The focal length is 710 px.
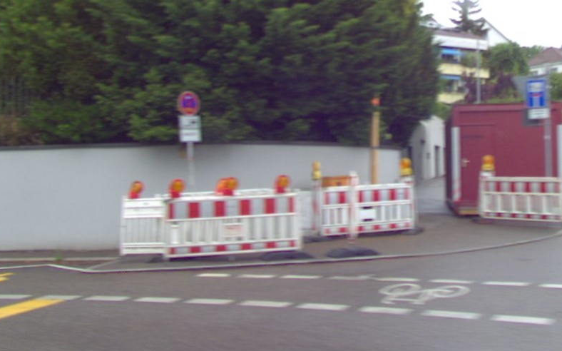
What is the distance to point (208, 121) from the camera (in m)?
13.8

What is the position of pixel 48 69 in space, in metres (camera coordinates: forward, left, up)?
(14.91, 4.66, 2.09)

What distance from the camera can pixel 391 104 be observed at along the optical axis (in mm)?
17324

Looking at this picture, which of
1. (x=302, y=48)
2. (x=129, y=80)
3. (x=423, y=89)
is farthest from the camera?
(x=423, y=89)

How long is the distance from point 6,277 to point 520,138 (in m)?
13.2

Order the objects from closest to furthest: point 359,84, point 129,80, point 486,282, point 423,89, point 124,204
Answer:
point 486,282, point 124,204, point 129,80, point 359,84, point 423,89

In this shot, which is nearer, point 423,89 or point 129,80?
point 129,80

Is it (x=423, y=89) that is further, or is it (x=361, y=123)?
(x=423, y=89)

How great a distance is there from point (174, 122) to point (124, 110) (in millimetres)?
1046

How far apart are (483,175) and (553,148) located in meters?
2.89

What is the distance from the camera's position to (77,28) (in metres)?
14.9

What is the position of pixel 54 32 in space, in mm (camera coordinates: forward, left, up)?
(14845, 4543, 2809)

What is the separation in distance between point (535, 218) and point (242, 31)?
26.1 ft

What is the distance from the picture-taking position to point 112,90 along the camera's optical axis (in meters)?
14.6

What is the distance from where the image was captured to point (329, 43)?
1374cm

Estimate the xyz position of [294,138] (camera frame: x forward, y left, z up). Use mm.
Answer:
(15119, -296, 778)

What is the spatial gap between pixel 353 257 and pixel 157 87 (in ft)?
16.8

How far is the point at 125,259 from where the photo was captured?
1346 centimetres

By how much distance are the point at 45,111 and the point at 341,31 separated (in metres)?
6.16

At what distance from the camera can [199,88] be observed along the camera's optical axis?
1361 cm

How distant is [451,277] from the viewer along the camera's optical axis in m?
9.04

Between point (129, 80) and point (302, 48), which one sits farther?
point (129, 80)

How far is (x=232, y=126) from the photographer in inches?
573
